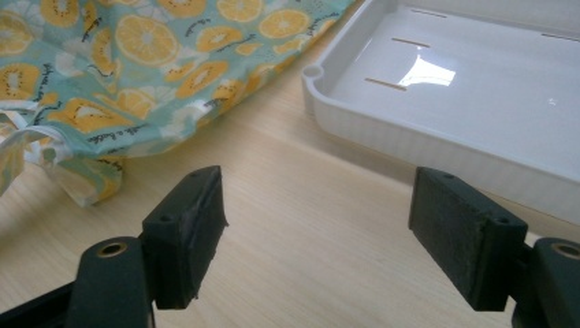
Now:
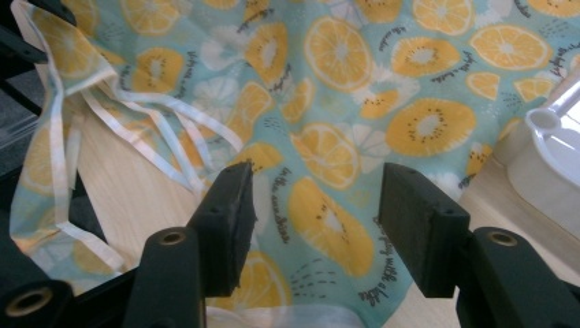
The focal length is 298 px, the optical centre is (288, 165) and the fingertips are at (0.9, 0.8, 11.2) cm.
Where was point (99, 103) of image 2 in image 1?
out of view
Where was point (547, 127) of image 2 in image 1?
[314, 75]
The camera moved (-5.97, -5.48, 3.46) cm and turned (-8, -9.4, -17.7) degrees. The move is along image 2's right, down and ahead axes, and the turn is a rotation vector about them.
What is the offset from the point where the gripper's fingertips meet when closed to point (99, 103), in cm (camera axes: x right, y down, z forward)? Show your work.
Match in image 1: out of view, so can't triangulate
Depth ≈ 22.1 cm
Right of the camera ≈ -14.2 cm
Down from the camera ≈ -4.6 cm
Offset = (right, down, depth) − fingertips = (-14.2, -4.6, 22.1) − (0.9, 0.8, 11.2) = (-15.1, -5.4, 10.9) cm
Would closing now pinch that exact spot? no
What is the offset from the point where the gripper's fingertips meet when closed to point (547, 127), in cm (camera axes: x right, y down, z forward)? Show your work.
Match in image 1: (314, 75)
Lens distortion: small
Corrected for the turn = (314, 75) rotated by (8, 9.4, 17.7) degrees = (402, 45)
Parallax in x = 402 − 547 = -145 px
Pixels from centre = 402 − 288 = 114 px
Depth = (focal length × move right − pixels from centre × move ahead) ÷ parallax = (298 × (-5.97) − 114 × 3.46) ÷ (-145) = (-1779.06 − 394.44) ÷ (-145) = -2173.5 ÷ (-145) = 15.0 cm
Right of the camera ≈ 13.2 cm
Down from the camera ≈ -1.9 cm
Offset = (right, down, depth) − fingertips = (13.2, -1.9, 15.0) − (0.9, 0.8, 11.2) = (12.3, -2.7, 3.8) cm
Would closing now pinch that exact spot? no
